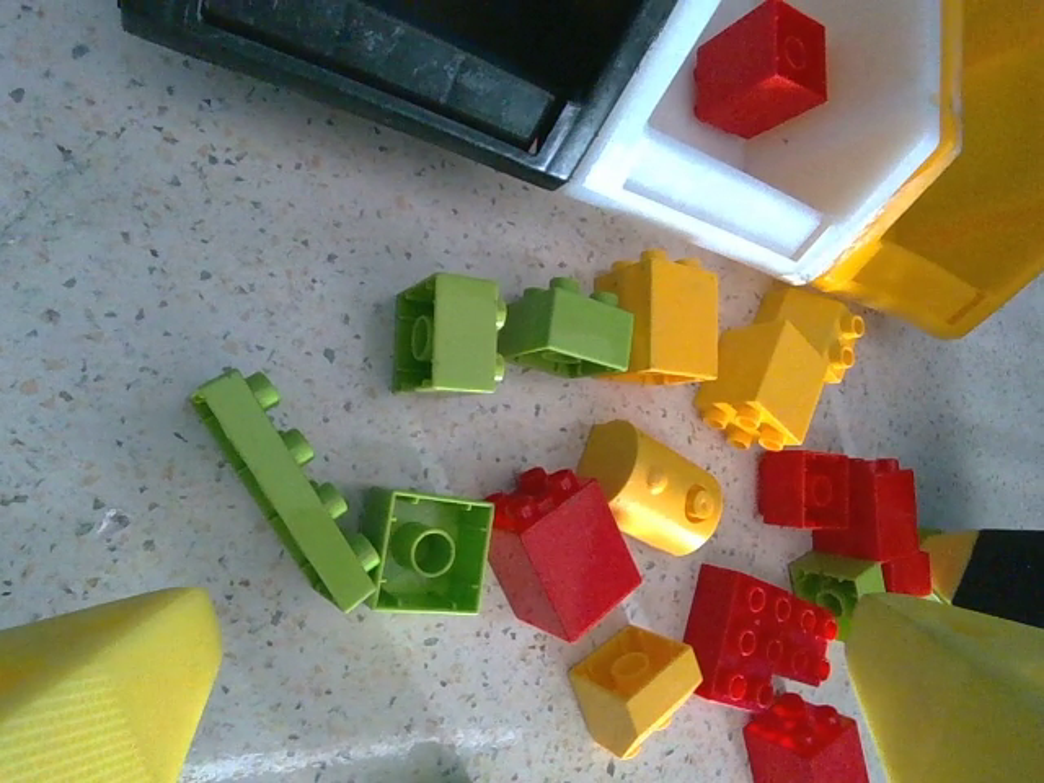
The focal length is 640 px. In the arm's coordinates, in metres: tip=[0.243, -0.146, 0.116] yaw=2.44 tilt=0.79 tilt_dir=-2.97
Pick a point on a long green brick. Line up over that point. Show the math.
Long green brick: at (286, 491)
Spot straight below the gripper: (365, 556)
Offset right in the image ≈ -0.019 m
Offset up in the image ≈ 0.017 m
Image right, in the arm's axes = (cos(yaw), sin(yaw)) = (cos(2.44), sin(2.44)) = (-0.764, 0.645)
Image up, in the arm's axes = (-sin(yaw), cos(yaw)) = (-0.645, -0.764)
Move = offset right · image right + offset up · image up = -0.019 · (-0.764, 0.645) + 0.017 · (-0.645, -0.764) = (0.004, -0.025) m
Target = tip + move = (0.243, -0.146) + (0.004, -0.025) = (0.247, -0.171) m
Length of the move = √(0.004² + (-0.025)²) = 0.025 m
Already lined up (within 0.02 m)? 0.025 ≥ 0.02, so no
